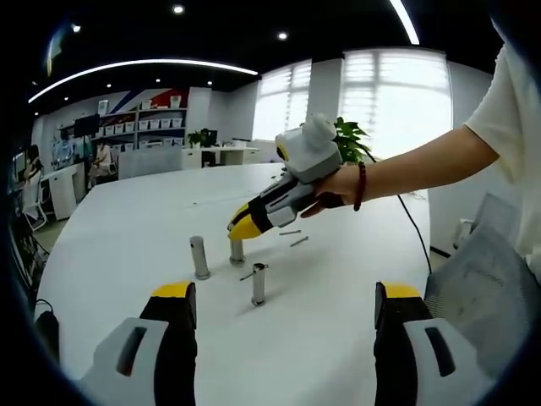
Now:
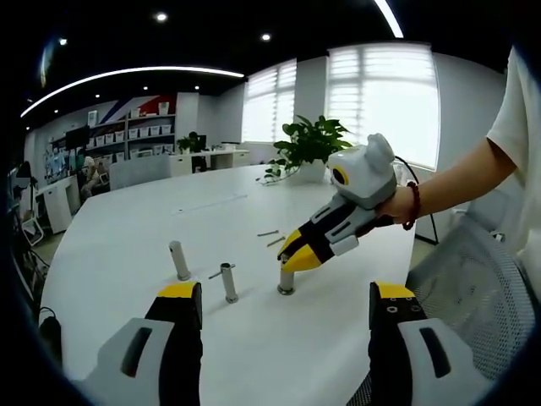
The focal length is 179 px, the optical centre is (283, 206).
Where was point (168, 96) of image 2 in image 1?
[180, 90]
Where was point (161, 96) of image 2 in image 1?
[173, 90]
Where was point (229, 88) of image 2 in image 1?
[242, 85]
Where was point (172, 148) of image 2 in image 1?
[182, 142]
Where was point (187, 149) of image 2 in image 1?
[197, 143]
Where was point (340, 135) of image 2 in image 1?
[357, 138]
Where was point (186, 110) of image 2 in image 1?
[198, 104]
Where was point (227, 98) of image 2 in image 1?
[240, 95]
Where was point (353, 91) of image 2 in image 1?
[367, 95]
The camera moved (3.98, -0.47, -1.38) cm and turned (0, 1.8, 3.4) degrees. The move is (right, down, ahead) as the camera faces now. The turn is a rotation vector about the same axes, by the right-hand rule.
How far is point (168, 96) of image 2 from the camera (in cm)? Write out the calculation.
In image 1: (180, 90)
Lens distortion: too large to triangulate
Depth ~ 388.7 cm
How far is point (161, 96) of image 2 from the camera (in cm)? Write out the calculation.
In image 1: (173, 90)
Lens distortion: too large to triangulate
Depth ~ 372.5 cm
